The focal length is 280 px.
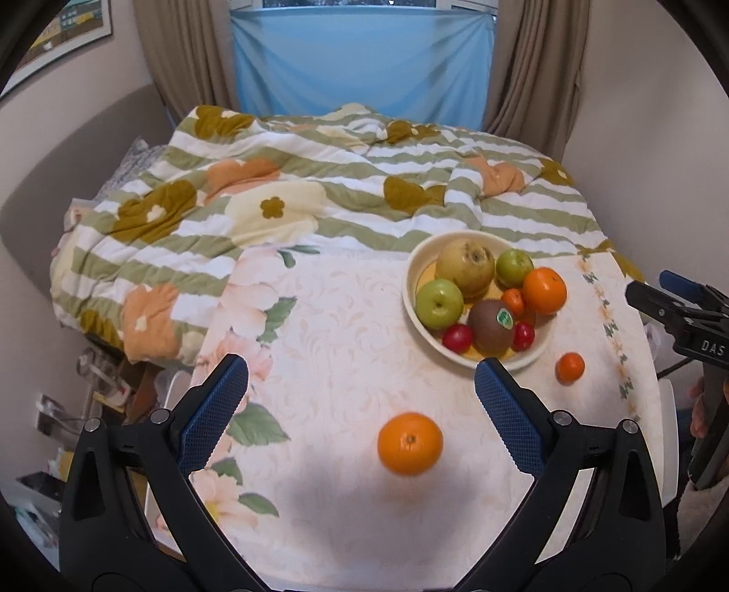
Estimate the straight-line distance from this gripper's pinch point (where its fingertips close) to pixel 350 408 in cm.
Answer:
16.1

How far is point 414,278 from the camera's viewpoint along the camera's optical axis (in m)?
0.340

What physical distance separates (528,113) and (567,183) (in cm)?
49.7

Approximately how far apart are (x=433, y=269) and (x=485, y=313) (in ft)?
0.343

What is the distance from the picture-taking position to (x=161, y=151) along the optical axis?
902 millimetres

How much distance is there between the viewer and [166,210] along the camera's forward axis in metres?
0.729

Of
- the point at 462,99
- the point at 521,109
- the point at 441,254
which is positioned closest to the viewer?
the point at 441,254

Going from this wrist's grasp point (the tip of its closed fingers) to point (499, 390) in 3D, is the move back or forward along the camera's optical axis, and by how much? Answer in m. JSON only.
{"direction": "back", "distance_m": 0.044}

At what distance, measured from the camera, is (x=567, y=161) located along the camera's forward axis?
1.034m

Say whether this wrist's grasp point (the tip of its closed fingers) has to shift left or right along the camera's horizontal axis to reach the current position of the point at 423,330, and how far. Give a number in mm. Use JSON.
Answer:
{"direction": "right", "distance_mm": 61}

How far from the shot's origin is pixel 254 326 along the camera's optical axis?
1.038 ft

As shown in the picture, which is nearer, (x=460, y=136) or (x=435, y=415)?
(x=435, y=415)

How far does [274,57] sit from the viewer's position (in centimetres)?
105.2

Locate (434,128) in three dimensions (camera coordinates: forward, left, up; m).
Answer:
(1.045, -0.304, 0.637)

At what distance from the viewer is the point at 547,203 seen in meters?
0.764

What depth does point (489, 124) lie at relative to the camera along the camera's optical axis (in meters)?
1.191

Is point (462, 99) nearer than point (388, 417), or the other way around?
point (388, 417)

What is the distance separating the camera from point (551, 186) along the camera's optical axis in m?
0.830

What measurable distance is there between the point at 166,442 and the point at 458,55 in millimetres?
1582

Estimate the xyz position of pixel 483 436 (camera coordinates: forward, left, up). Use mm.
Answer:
(234, -123, -162)

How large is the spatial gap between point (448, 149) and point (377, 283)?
2.602ft

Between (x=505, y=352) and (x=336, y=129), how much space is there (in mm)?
957

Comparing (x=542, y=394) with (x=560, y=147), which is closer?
(x=542, y=394)

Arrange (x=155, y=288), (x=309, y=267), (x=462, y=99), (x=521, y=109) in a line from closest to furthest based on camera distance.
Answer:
1. (x=309, y=267)
2. (x=155, y=288)
3. (x=521, y=109)
4. (x=462, y=99)

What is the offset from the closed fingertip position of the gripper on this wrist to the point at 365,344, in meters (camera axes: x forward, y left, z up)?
(0.173, -0.003, -0.039)

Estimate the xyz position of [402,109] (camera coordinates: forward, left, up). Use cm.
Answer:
(127.4, -20.7, 88.8)

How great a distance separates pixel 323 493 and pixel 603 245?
908 millimetres
